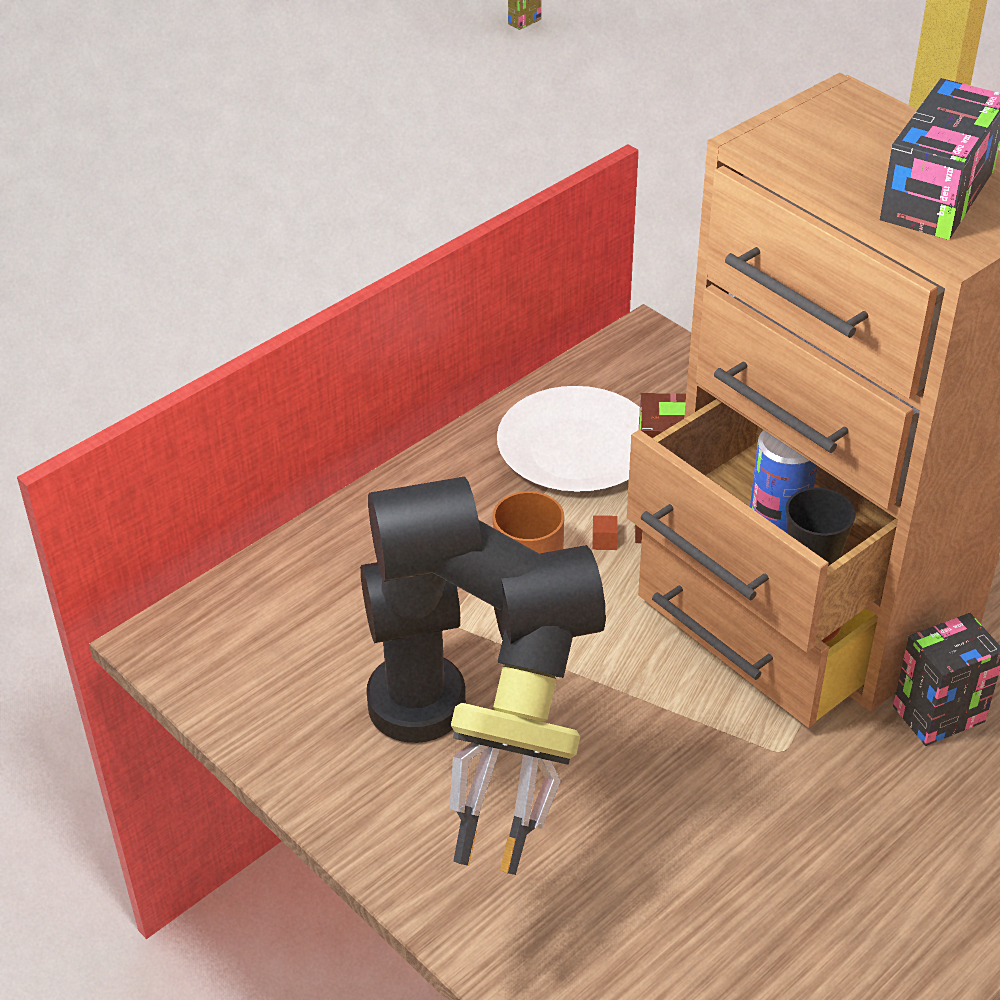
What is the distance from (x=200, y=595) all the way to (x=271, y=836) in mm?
632

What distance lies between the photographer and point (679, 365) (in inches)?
95.07

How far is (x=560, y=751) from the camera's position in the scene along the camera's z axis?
1.64m

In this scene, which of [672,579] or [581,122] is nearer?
[672,579]

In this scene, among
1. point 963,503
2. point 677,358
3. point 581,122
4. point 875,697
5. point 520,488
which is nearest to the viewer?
point 963,503

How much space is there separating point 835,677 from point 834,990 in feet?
1.14

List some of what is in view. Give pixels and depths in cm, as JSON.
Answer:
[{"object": "cup", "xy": [820, 521], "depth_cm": 189.7}]

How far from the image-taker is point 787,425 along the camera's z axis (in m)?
1.82

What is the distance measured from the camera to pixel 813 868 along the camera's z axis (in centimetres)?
181.8

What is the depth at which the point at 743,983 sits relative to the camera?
5.647ft

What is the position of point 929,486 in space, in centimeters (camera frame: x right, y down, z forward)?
(42.6, -1.3, 174.7)

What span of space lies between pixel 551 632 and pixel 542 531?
0.51 m

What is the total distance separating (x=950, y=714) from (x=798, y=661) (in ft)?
0.59

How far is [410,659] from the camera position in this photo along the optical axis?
187.7cm

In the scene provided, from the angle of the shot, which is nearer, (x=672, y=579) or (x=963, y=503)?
(x=963, y=503)

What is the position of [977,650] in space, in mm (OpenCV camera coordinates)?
(508, 160, 1874)

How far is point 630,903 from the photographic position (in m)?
1.79

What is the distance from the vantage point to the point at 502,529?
2.11 metres
